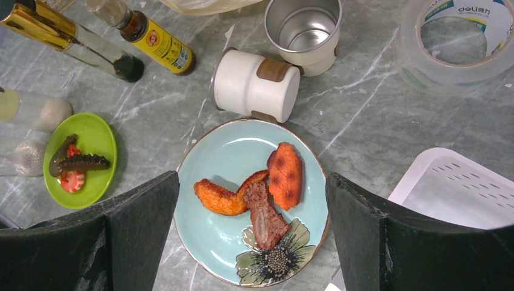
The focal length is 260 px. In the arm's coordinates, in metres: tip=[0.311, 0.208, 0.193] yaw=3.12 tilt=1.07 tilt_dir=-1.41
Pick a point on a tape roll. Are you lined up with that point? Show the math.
Tape roll: at (439, 78)
Going straight down, the gripper lands at: (302, 183)
Error right in the picture ≈ 0.141 m
Error up in the picture ≈ 0.098 m
Picture right, in the arm's axes = (cos(yaw), sin(yaw)) = (cos(3.12), sin(3.12)) = (-1.000, 0.022)
Picture up, in the arm's axes = (-sin(yaw), cos(yaw)) = (-0.022, -1.000)
Move = error right * picture right + error up * picture up = 0.141 * (-1.000, 0.022) + 0.098 * (-0.022, -1.000) = (-0.143, -0.095) m
Target = tip + move = (0.311, 0.208) + (-0.143, -0.095) = (0.168, 0.113) m
Length of the move = sqrt((-0.143)^2 + (-0.095)^2) = 0.172 m
Lined up (within 0.02 m)? 0.172 >= 0.02, so no
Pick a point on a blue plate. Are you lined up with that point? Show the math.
Blue plate: at (229, 154)
Going straight down, the gripper lands at: (302, 183)
Error right in the picture ≈ -0.095 m
Error up in the picture ≈ 0.038 m
Picture right, in the arm's axes = (cos(yaw), sin(yaw)) = (cos(3.12), sin(3.12)) = (-1.000, 0.022)
Picture up, in the arm's axes = (-sin(yaw), cos(yaw)) = (-0.022, -1.000)
Move = error right * picture right + error up * picture up = -0.095 * (-1.000, 0.022) + 0.038 * (-0.022, -1.000) = (0.094, -0.040) m
Target = tip + move = (0.311, 0.208) + (0.094, -0.040) = (0.405, 0.168) m
Length of the move = sqrt(0.094^2 + (-0.040)^2) = 0.102 m
Lined up (within 0.02 m)? 0.102 >= 0.02, so no
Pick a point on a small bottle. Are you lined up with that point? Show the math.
Small bottle: at (142, 33)
Going straight down, the gripper lands at: (302, 183)
Error right in the picture ≈ -0.159 m
Error up in the picture ≈ 0.166 m
Picture right, in the arm's axes = (cos(yaw), sin(yaw)) = (cos(3.12), sin(3.12)) = (-1.000, 0.022)
Picture up, in the arm's axes = (-sin(yaw), cos(yaw)) = (-0.022, -1.000)
Move = error right * picture right + error up * picture up = -0.159 * (-1.000, 0.022) + 0.166 * (-0.022, -1.000) = (0.155, -0.169) m
Target = tip + move = (0.311, 0.208) + (0.155, -0.169) = (0.466, 0.039) m
Length of the move = sqrt(0.155^2 + (-0.169)^2) = 0.229 m
Lined up (within 0.02 m)? 0.229 >= 0.02, so no
